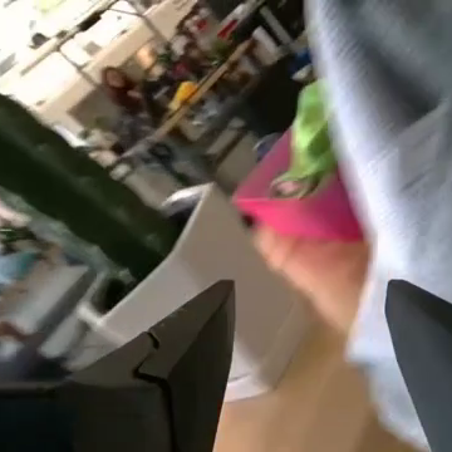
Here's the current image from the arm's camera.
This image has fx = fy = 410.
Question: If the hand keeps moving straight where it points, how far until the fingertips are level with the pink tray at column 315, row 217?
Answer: approx. 27.3 centimetres

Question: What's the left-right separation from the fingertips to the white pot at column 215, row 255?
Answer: left 5.6 centimetres

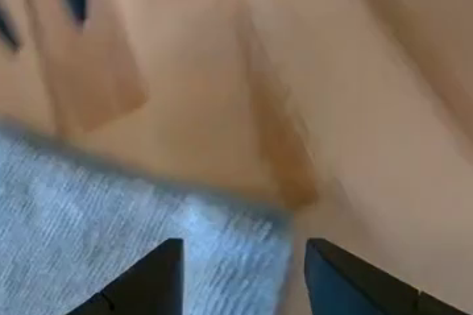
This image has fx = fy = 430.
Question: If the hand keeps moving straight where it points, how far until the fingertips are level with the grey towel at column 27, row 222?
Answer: approx. 4.7 centimetres

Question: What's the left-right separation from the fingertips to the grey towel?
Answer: left 7.9 centimetres

